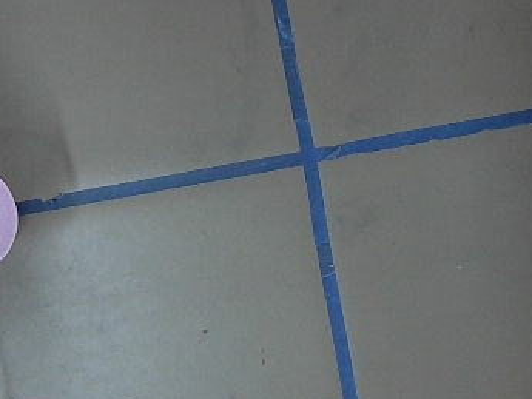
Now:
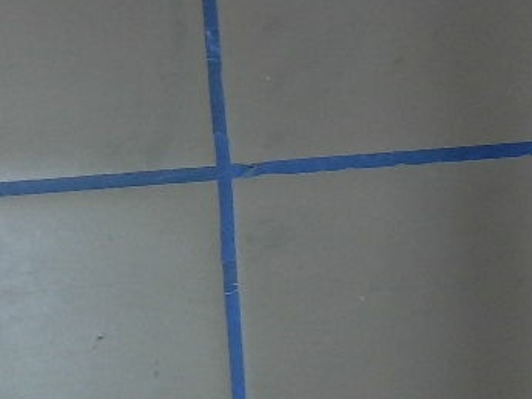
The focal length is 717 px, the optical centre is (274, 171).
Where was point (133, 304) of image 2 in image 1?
[233, 295]
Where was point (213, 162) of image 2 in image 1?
[297, 148]
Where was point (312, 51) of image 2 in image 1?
[384, 28]
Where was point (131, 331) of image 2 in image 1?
[234, 322]
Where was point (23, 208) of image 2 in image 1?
[118, 212]
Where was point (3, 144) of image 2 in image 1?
[93, 151]
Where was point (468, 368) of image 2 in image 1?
out of view
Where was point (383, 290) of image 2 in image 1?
[479, 258]
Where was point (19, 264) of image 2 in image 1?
[119, 266]
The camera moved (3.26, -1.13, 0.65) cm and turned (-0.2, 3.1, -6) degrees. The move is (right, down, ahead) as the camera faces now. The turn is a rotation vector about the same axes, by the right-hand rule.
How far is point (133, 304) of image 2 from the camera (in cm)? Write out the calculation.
Match in image 1: (233, 295)
Lens distortion: small
Without the rotation = (233, 295) rotated by (0.2, -3.1, 6) degrees = (181, 286)
Disparity in x = 181 − 133 = 48 px
Pixels from centre = 181 − 274 = -93 px
Depth = (focal length × move right − pixels from centre × move ahead) ÷ disparity = (717 × 3.26 − (-93) × 0.65) ÷ 48 = (2337.42 − (-60.45)) ÷ 48 = 2397.87 ÷ 48 = 50.0 cm
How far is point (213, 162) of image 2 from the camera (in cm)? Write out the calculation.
Match in image 1: (297, 148)
Lens distortion: small
Without the rotation = (297, 148) rotated by (0.2, -3.1, 6) degrees = (261, 146)
Disparity in x = 261 − 213 = 48 px
Pixels from centre = 261 − 274 = -13 px
Depth = (focal length × move right − pixels from centre × move ahead) ÷ disparity = (717 × 3.26 − (-13) × 0.65) ÷ 48 = (2337.42 − (-8.45)) ÷ 48 = 2345.87 ÷ 48 = 48.9 cm
